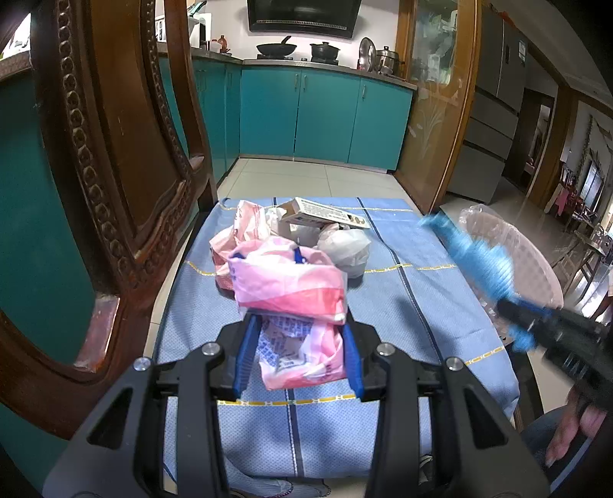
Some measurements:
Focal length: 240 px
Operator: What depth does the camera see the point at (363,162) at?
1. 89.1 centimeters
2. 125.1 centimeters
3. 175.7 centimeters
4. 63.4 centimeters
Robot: 3
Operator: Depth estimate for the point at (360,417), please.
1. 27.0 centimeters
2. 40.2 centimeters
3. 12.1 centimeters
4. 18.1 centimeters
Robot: 4
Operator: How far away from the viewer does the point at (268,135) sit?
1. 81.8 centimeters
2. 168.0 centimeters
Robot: 2
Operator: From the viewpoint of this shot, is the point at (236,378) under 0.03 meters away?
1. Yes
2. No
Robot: 2
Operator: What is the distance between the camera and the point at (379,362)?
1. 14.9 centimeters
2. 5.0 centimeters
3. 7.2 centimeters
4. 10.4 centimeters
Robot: 3
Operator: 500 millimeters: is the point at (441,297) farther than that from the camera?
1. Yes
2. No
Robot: 2
